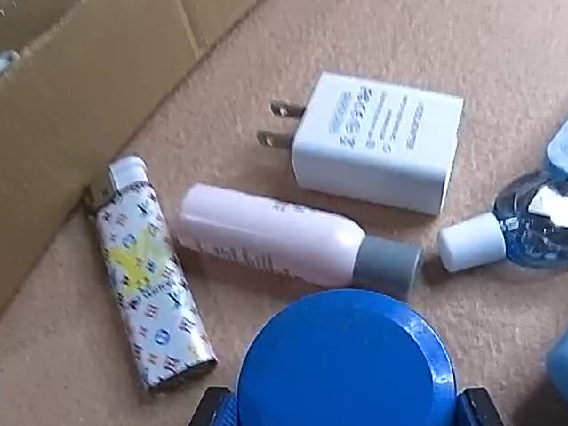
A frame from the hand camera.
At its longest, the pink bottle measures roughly 0.071 metres.
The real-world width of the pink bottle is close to 0.020 metres.
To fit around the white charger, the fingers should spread 0.047 metres.
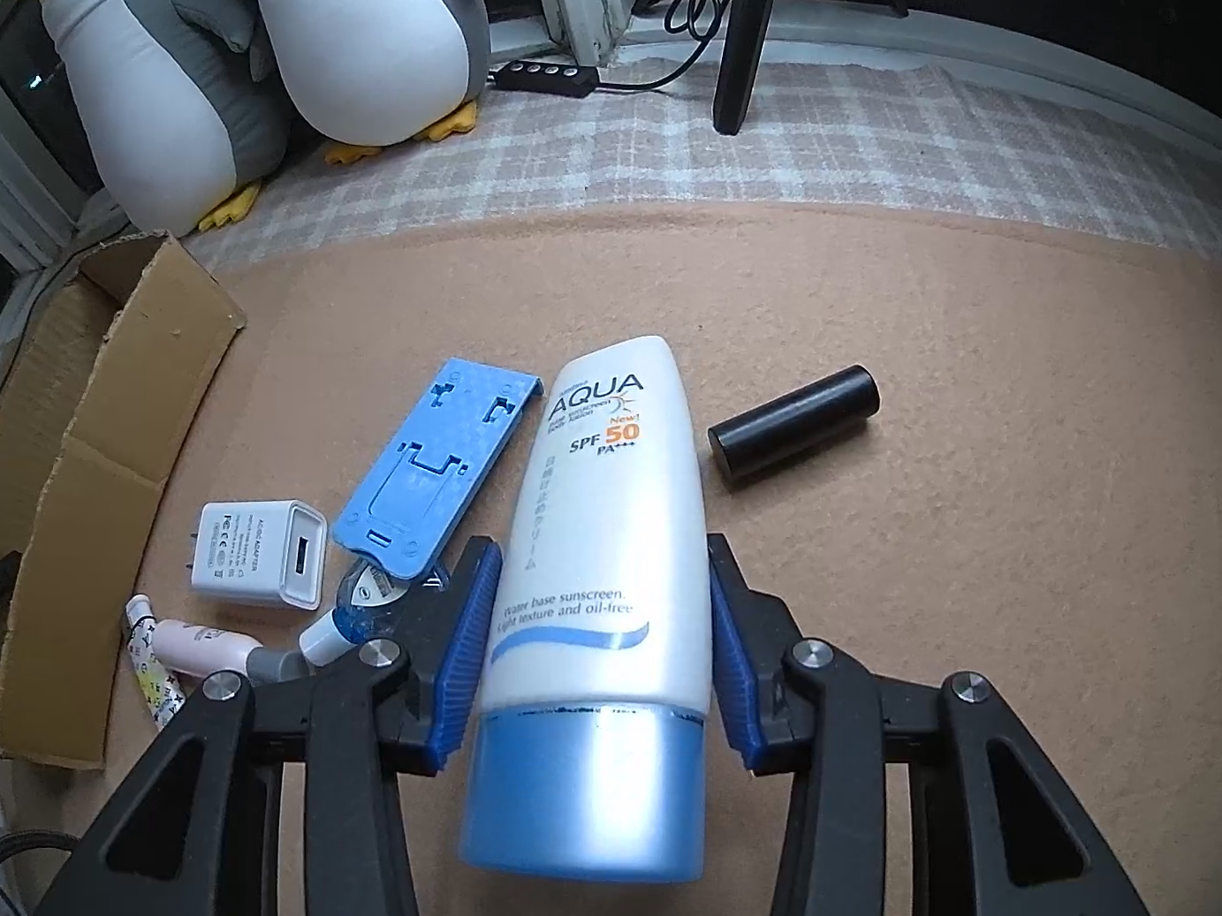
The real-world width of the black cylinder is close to 0.017 metres.
